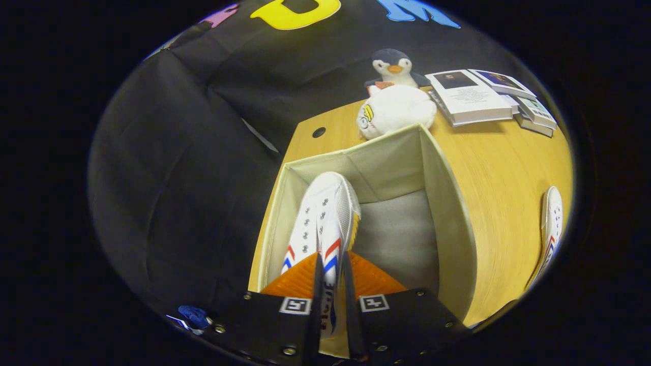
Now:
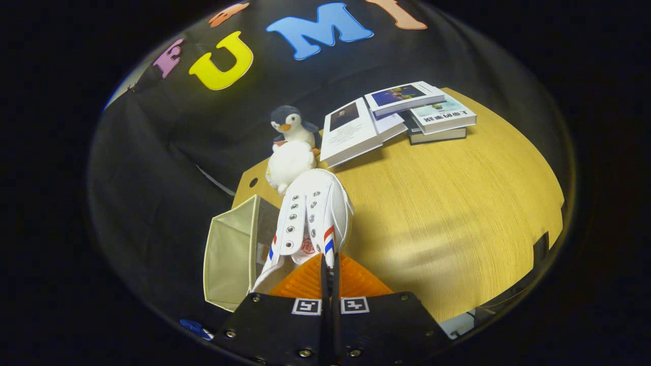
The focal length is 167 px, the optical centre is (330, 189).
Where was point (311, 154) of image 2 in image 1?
[433, 103]
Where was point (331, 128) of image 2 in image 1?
[445, 86]
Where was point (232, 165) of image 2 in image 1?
[287, 114]
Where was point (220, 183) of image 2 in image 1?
[263, 136]
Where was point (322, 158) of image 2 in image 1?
[451, 112]
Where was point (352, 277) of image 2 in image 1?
on the gripper
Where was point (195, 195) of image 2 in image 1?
[231, 148]
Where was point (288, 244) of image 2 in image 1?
moved
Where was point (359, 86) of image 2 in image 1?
[451, 59]
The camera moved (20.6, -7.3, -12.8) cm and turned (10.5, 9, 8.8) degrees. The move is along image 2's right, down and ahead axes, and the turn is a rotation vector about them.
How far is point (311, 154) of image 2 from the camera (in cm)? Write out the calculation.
Match in image 1: (433, 103)
Lens distortion: too large to triangulate
Depth by eye ≈ 46.9 cm
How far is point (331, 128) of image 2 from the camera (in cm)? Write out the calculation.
Match in image 1: (445, 86)
Lens distortion: too large to triangulate
Depth by eye ≈ 50.4 cm
